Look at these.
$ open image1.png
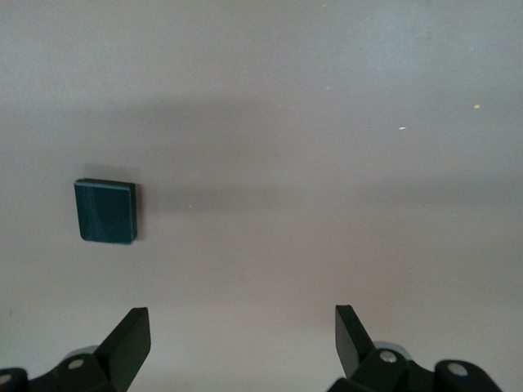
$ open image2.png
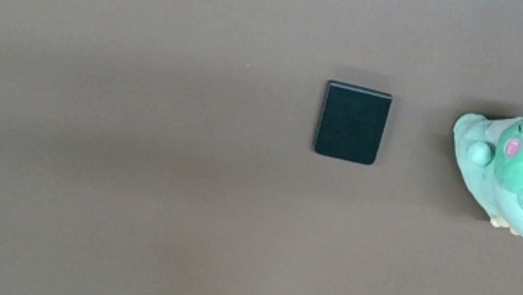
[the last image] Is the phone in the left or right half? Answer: right
